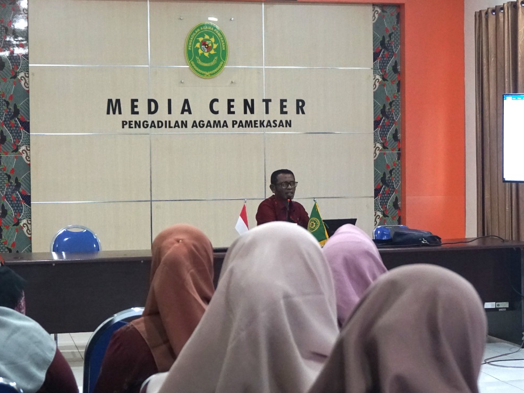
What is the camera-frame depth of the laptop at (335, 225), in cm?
561.3
